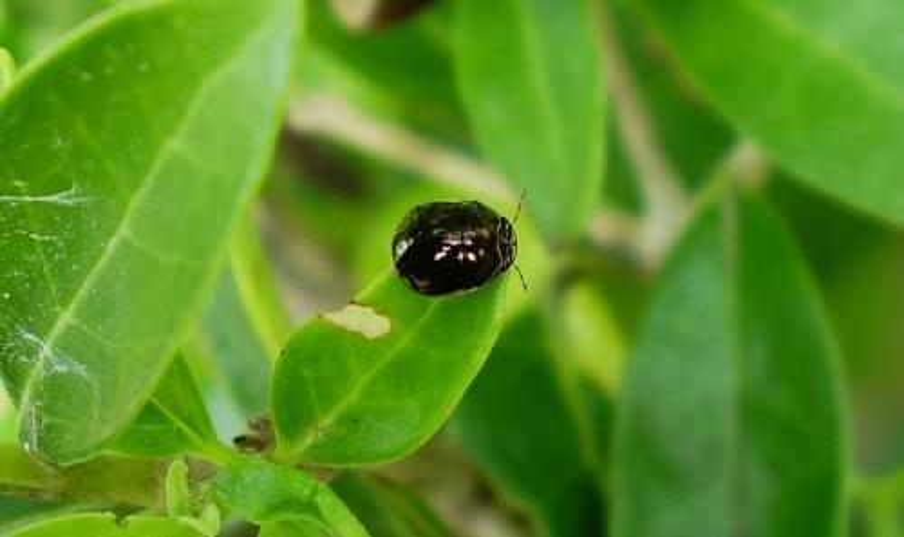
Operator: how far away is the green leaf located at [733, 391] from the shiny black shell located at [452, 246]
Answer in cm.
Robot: Roughly 2.3 cm.
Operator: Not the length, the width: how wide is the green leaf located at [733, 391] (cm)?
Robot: Roughly 0.9 cm.
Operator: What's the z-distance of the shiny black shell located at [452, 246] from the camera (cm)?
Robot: Roughly 7.7 cm.
